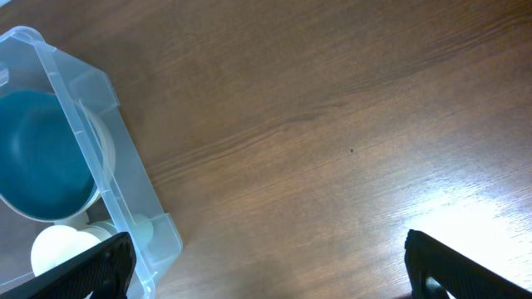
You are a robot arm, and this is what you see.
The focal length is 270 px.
Operator: For alignment with the container @ x=95, y=102, what lateral step should the arm take?
A: 26.5cm right
B: 26.5cm left
Robot: B
Operator: How far does the hand need to go straight ahead to be even with the container @ x=95, y=102?
A: 33.6cm
B: 19.9cm
C: 11.8cm
Robot: A
